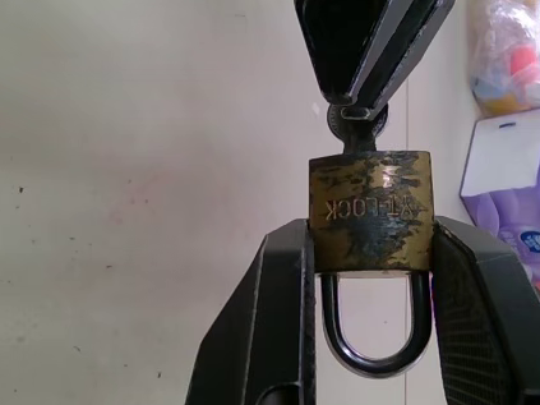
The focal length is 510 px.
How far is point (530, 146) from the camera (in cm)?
36.3
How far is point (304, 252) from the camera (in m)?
0.083
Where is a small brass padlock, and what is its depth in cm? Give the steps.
Location: (369, 197)
Edges: (371, 151), (371, 376)
Apparent size = 376 − 151 = 225 px
Actual size ≈ 4.3 cm
Depth = focal length × actual size / apparent size = 510 × 4.3 / 225 = 9.7 cm
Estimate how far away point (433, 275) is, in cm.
9.5
